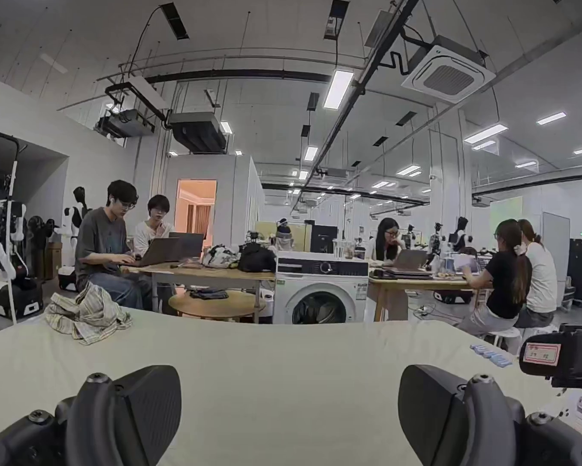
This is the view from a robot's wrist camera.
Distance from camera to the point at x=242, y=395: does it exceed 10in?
Yes.
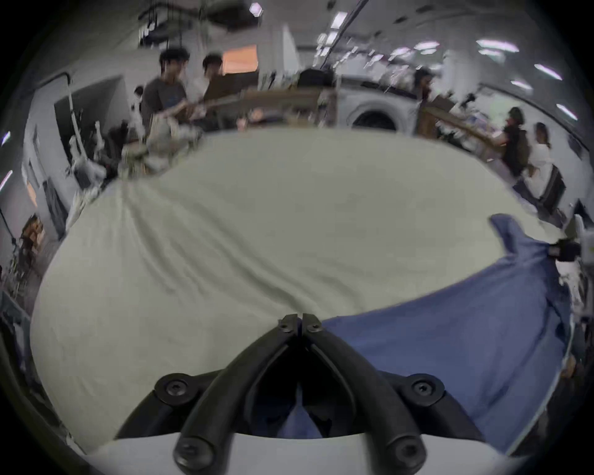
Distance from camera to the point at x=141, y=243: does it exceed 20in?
No.
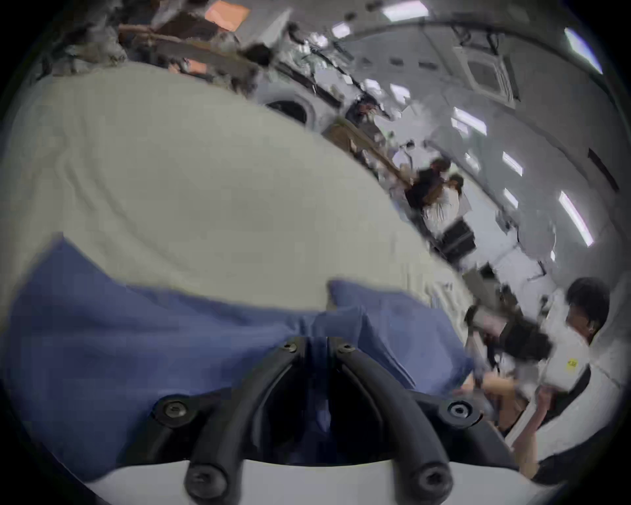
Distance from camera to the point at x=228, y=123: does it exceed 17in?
No.
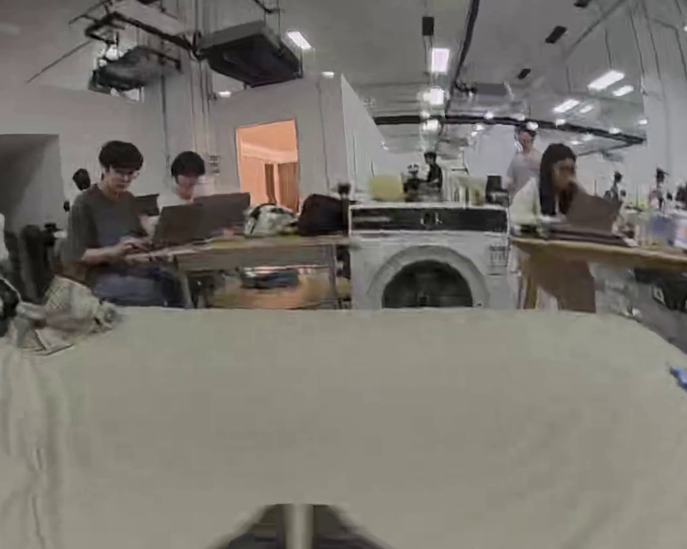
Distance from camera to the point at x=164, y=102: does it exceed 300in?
No.
